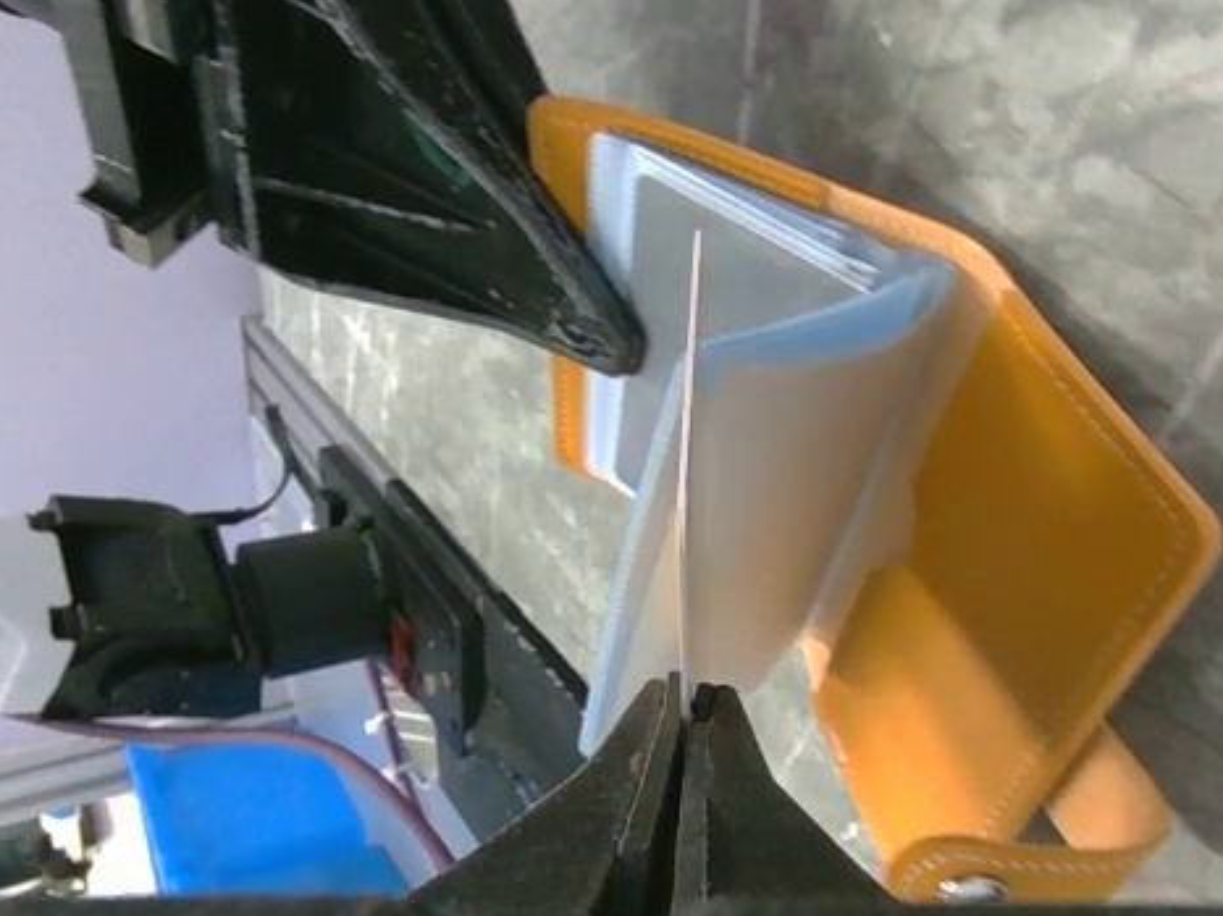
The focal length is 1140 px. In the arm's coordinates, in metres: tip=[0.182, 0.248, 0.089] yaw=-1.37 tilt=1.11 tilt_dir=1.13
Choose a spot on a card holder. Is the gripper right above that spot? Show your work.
Card holder: at (988, 639)
Where the gripper would land: (1040, 615)
Gap right in the picture ≈ -0.011 m
Gap up in the picture ≈ -0.007 m
Picture right, in the arm's axes = (cos(yaw), sin(yaw)) = (cos(-1.37), sin(-1.37)) = (0.199, -0.980)
Picture up, in the arm's axes = (-sin(yaw), cos(yaw)) = (0.980, 0.199)
Move = gap right × picture right + gap up × picture up = -0.011 × (0.199, -0.980) + (-0.007) × (0.980, 0.199) = (-0.009, 0.009) m
Goal = tip + move = (0.182, 0.248) + (-0.009, 0.009) = (0.173, 0.257) m
Length of the move = √((-0.009)² + 0.009²) = 0.013 m
Lined up (within 0.02 m)? 0.013 < 0.02, so yes
